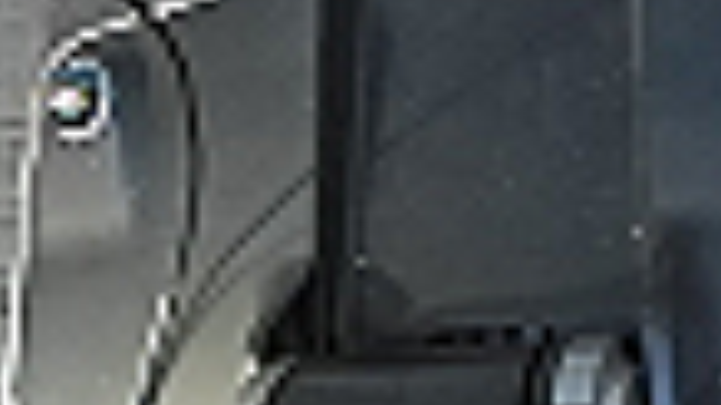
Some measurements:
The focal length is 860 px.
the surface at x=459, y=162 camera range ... 492 millimeters
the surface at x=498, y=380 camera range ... 335 millimeters
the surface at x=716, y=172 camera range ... 383 millimeters
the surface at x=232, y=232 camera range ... 522 millimeters
